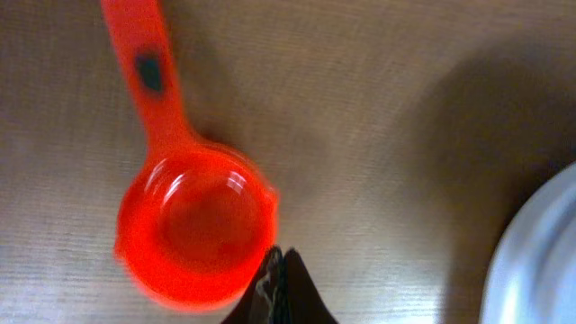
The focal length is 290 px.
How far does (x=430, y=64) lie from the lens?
140mm

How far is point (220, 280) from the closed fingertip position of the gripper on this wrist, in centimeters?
5.5

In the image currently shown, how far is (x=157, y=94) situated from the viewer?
0.432ft

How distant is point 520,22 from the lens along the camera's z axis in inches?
5.58

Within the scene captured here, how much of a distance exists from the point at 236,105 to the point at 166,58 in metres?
0.037

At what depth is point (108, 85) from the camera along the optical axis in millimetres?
130

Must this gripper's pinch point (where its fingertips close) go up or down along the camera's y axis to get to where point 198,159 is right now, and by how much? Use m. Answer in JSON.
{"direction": "up", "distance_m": 0.035}

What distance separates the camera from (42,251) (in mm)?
134

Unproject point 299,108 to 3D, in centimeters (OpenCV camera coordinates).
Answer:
(0.5, -2.5, 13.7)

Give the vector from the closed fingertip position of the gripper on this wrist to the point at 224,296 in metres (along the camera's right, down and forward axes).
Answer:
(-0.029, 0.029, 0.041)

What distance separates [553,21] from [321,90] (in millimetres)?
121

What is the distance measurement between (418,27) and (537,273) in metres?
0.121

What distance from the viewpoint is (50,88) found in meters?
0.129

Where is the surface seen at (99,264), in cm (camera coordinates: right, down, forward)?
(-8.9, 4.8, 13.7)

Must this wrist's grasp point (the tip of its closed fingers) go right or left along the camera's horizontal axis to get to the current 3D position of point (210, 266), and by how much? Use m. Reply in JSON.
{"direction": "left", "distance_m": 0.036}

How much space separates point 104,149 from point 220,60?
0.219ft

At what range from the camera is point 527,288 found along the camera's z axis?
0.125 metres

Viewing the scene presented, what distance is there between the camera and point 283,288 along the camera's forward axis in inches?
2.92

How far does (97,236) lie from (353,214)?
0.122m

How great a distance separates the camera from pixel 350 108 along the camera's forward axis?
0.139 m

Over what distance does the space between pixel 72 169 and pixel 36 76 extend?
0.142ft

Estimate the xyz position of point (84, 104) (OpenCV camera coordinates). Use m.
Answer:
(-0.092, -0.026, 0.130)
